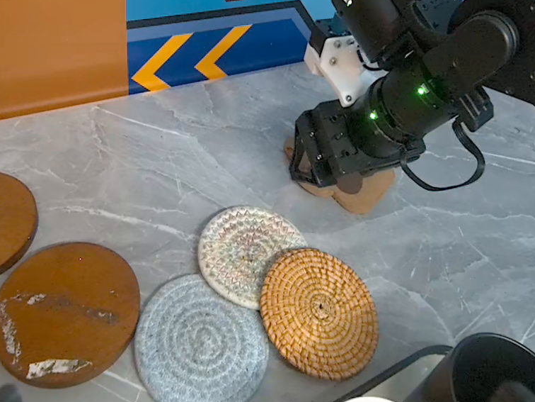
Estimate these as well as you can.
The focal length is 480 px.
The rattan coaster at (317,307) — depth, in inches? 16.1 inches
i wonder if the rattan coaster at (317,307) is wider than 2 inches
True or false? true
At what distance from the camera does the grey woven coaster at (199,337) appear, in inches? 15.0 inches
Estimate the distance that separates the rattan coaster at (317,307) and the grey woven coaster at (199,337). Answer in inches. 4.0 inches
